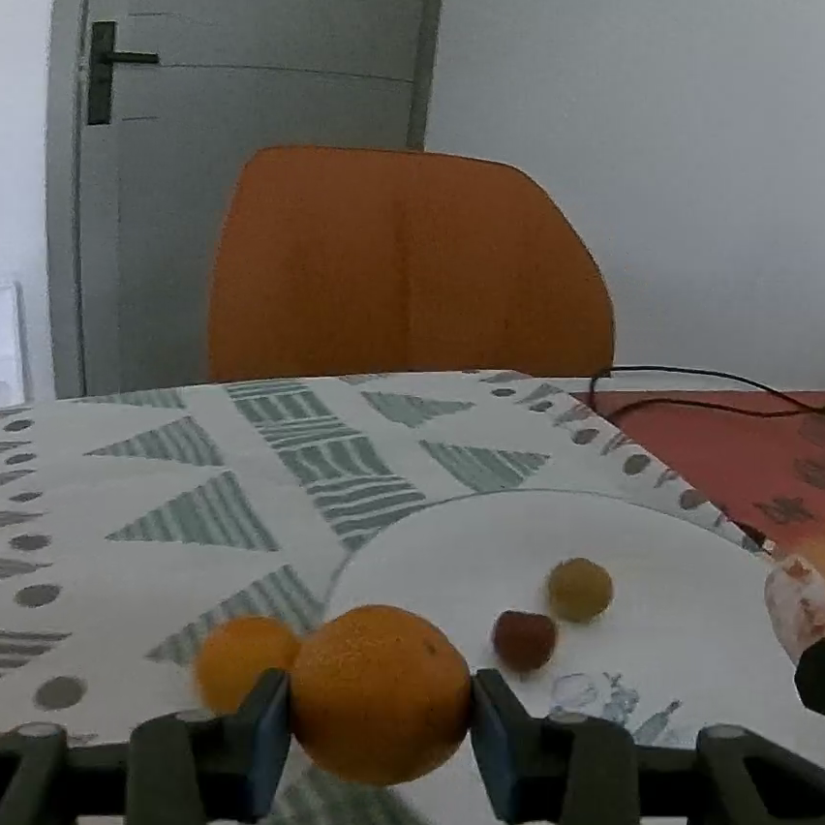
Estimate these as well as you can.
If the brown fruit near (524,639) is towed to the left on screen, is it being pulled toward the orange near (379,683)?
yes

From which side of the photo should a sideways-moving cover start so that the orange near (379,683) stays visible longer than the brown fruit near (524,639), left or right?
right

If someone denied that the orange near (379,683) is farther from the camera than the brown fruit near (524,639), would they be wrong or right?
right

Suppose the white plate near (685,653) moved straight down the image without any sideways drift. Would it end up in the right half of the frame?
yes

